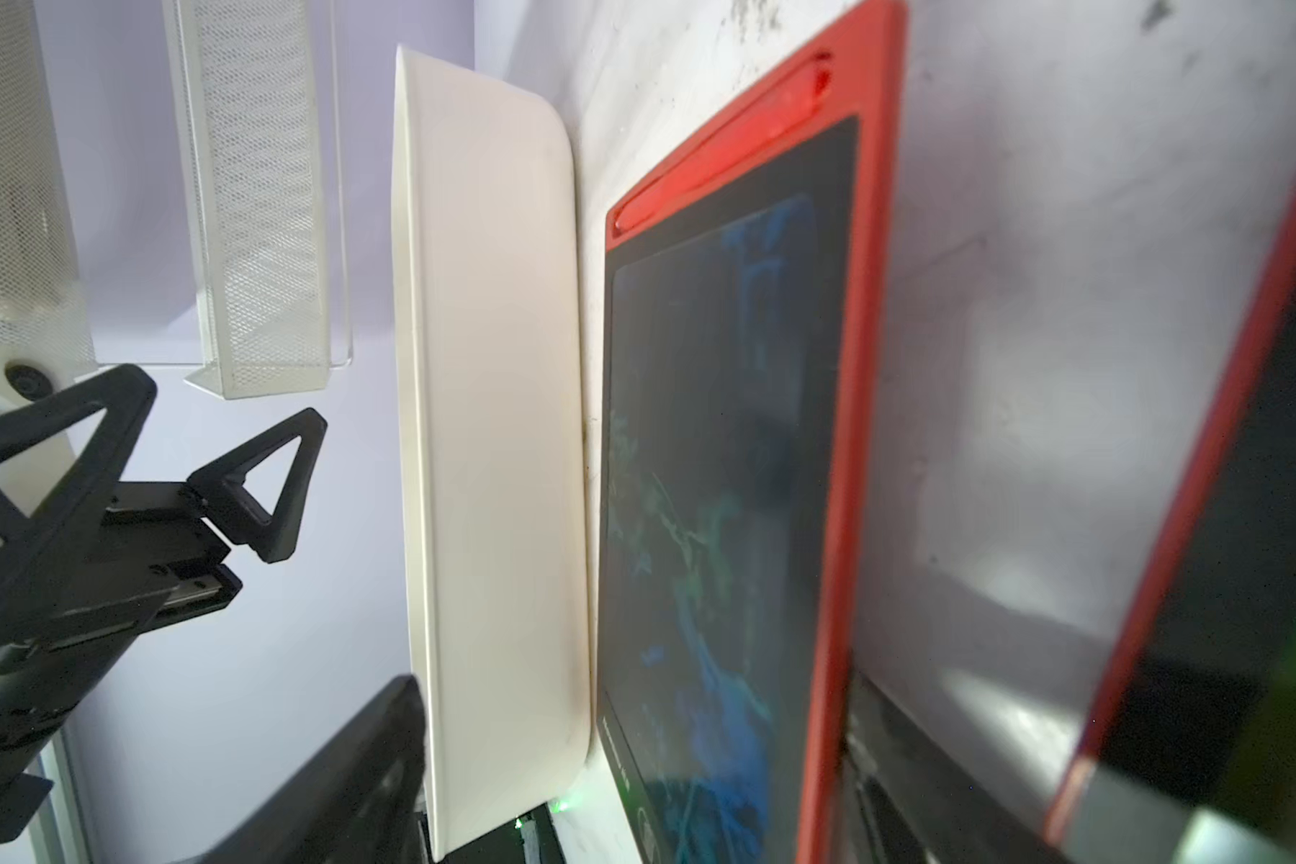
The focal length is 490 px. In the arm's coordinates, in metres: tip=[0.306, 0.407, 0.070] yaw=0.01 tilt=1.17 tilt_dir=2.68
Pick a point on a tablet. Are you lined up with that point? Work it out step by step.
Tablet: pixel (746, 238)
Going straight down, the gripper lands at: (753, 663)
Gap right in the picture ≈ 0.001 m
Gap up in the picture ≈ 0.087 m
Picture right, in the arm's axes = (cos(yaw), sin(yaw)) = (cos(0.01), sin(0.01)) = (1.000, 0.010)
Picture up, in the arm's axes = (-sin(yaw), cos(yaw)) = (-0.010, 1.000)
Move = gap right × picture right + gap up × picture up = 0.001 × (1.000, 0.010) + 0.087 × (-0.010, 1.000) = (0.000, 0.087) m
Goal = tip + move = (0.306, 0.407) + (0.000, 0.087) = (0.306, 0.494) m
Length of the move = √(0.000² + 0.087²) = 0.087 m
Lined up (within 0.02 m)? 0.087 ≥ 0.02, so no
